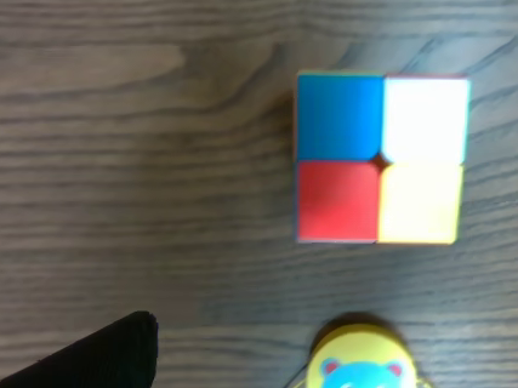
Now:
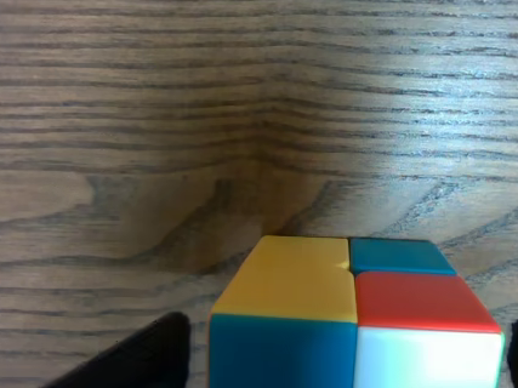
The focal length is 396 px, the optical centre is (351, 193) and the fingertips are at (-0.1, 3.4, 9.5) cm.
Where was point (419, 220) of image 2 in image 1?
[417, 68]
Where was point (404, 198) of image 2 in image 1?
[406, 52]
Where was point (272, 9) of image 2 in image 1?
out of view
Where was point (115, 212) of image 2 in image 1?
[202, 73]
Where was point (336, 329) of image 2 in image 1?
[372, 80]
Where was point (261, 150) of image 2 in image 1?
[304, 20]
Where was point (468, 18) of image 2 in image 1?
out of view
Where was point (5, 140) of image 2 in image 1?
[122, 22]
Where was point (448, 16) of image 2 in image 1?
out of view
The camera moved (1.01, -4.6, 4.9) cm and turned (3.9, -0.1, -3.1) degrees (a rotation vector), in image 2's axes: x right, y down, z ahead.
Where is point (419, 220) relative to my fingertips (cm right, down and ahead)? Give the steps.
Same point in image 1: (417, 68)
Lens distortion: small
Without the rotation = (417, 68) rotated by (-3.9, 0.1, 3.1) degrees = (422, 101)
Shift in y = 101 - 220 = -119 px
Pixels from centre = 101 - 193 = -92 px
Depth = (focal length * move down - pixels from centre * move ahead) / shift = (396 * (-4.6) - (-92) * 4.9) / (-119) = (-1821.6 - (-450.8)) / (-119) = -1370.8 / (-119) = 11.5 cm
Right of the camera = (x - centre x) * depth / focal length = (419 - 351) * 11.5 / 396 = 2.0 cm
Down from the camera = (y - centre y) * depth / focal length = (220 - 193) * 11.5 / 396 = 0.8 cm
Offset = (right, down, depth) - fingertips = (2.0, 0.8, 11.5) - (-0.1, 3.4, 9.5) = (2.1, -2.6, 2.0) cm
Is that point where the fingertips would close? no
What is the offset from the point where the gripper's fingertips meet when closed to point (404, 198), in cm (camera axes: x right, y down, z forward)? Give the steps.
Same point in image 1: (406, 52)
Lens distortion: small
Without the rotation = (406, 52) rotated by (-3.9, 0.1, 3.1) degrees = (412, 85)
Shift in y = 85 - 198 = -113 px
Pixels from centre = 85 - 193 = -108 px
Depth = (focal length * move down - pixels from centre * move ahead) / shift = (396 * (-4.6) - (-108) * 4.9) / (-113) = (-1821.6 - (-529.2)) / (-113) = -1292.4 / (-113) = 11.4 cm
Right of the camera = (x - centre x) * depth / focal length = (404 - 351) * 11.4 / 396 = 1.5 cm
Down from the camera = (y - centre y) * depth / focal length = (198 - 193) * 11.4 / 396 = 0.1 cm
Offset = (right, down, depth) - fingertips = (1.5, 0.1, 11.4) - (-0.1, 3.4, 9.5) = (1.6, -3.3, 1.9) cm
Is that point where the fingertips would close? no
